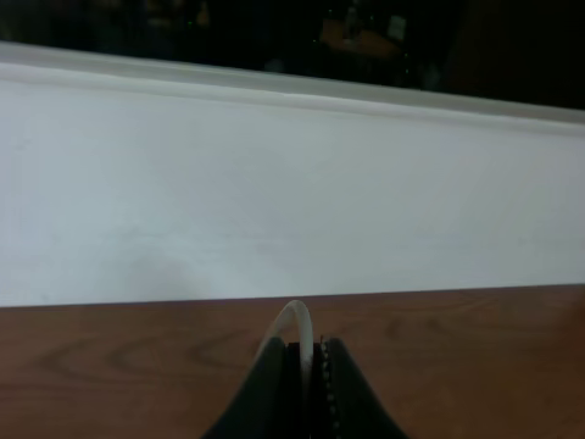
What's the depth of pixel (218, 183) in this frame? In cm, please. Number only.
54.9

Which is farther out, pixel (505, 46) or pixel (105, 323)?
pixel (505, 46)

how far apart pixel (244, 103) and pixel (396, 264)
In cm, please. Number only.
41.4

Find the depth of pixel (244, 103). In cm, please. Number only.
48.7

